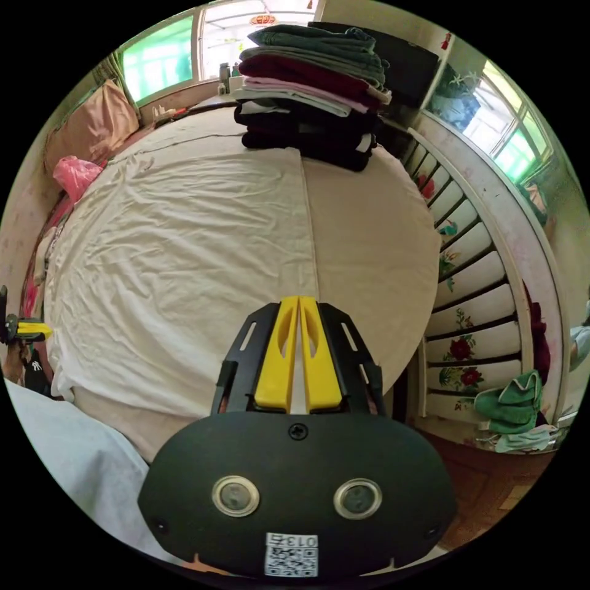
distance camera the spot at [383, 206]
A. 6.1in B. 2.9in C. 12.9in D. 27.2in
C
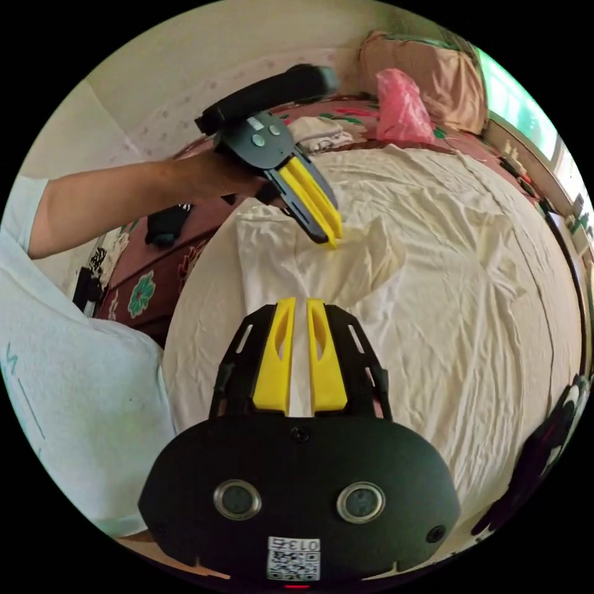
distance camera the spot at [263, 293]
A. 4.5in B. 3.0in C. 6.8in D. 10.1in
D
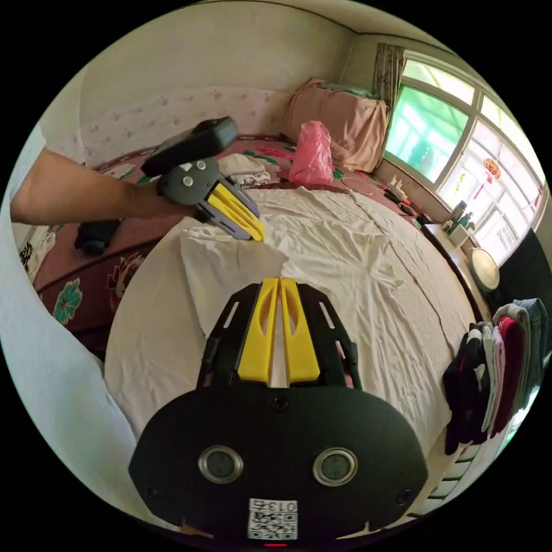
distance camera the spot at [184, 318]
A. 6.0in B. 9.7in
B
